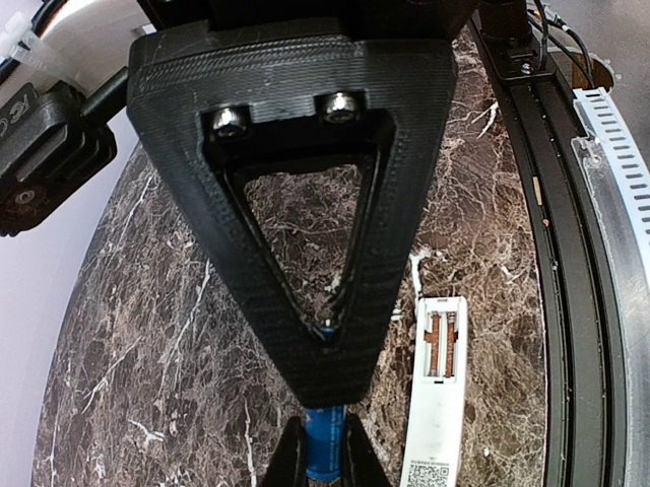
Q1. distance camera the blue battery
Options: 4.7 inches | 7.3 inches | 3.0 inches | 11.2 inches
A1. 3.0 inches

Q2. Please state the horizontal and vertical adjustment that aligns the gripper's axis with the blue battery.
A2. 0.0 inches to the left / 0.6 inches up

